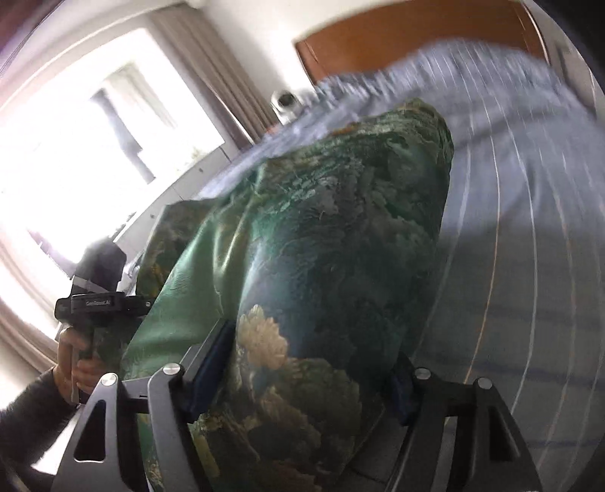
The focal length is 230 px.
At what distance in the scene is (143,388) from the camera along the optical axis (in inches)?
2.45

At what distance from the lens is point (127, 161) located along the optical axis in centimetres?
208.5

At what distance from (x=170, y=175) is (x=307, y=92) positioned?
6.077 feet

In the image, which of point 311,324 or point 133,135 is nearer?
point 311,324

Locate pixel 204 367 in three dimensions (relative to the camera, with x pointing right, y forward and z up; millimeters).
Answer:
(-33, 74, -38)

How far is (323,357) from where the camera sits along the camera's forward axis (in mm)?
64

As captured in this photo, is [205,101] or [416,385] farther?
[205,101]

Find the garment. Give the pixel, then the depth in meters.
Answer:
[321, 246], 0.076 meters

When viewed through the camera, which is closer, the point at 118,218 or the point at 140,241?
the point at 140,241

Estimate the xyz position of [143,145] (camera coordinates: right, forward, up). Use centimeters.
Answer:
(-185.5, 212.1, 141.0)

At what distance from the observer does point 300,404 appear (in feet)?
0.20

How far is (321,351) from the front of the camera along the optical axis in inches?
2.53

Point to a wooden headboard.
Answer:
[397,34]

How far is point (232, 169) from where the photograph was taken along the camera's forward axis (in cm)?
84.6

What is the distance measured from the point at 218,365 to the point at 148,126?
10.235 ft

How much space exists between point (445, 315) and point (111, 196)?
121.84 inches

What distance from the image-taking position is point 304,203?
0.279ft

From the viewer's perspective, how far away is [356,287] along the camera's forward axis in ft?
0.24

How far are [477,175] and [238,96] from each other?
2.31 meters
